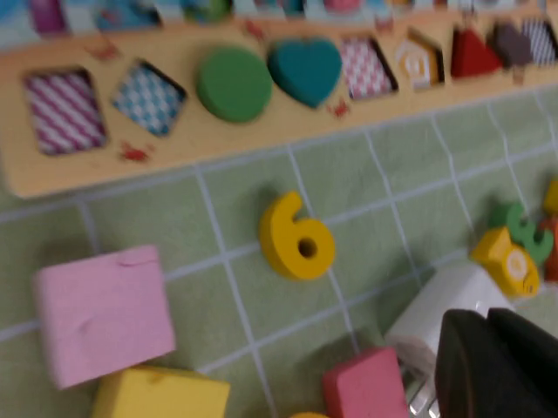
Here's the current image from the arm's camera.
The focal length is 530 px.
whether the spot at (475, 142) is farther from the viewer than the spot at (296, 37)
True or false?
true
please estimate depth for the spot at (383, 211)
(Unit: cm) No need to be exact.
27
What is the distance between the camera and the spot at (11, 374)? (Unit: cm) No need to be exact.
18
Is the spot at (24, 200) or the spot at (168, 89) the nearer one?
spot at (24, 200)
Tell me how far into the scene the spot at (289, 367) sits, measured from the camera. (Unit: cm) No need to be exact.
22
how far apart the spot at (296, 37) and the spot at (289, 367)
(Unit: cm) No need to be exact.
16
